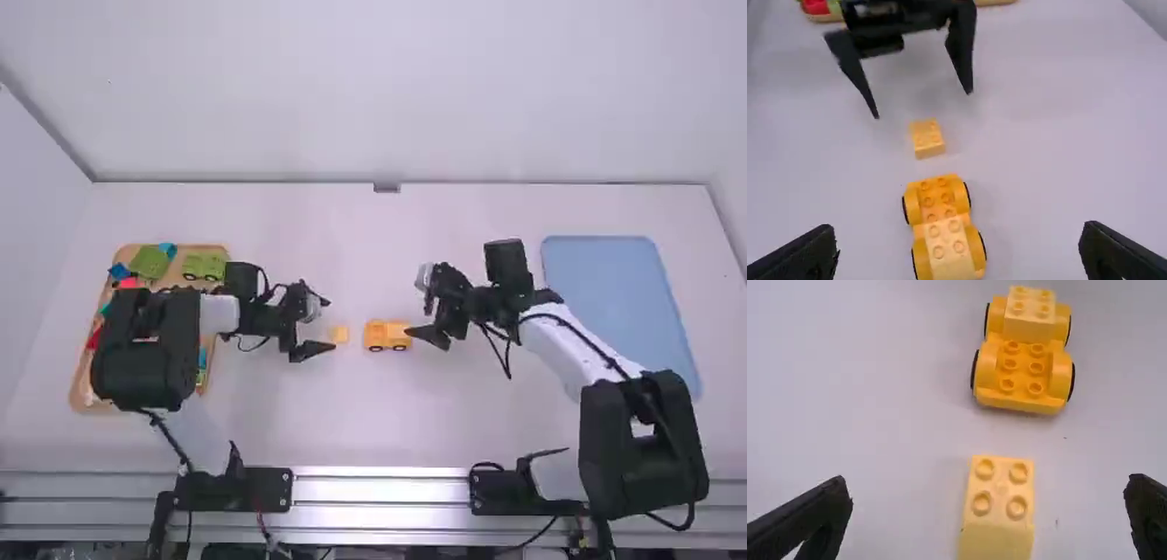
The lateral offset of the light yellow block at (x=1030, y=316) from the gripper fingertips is 3 cm right.
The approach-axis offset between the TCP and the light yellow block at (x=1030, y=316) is 11 cm.
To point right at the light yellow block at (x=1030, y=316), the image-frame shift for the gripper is up.
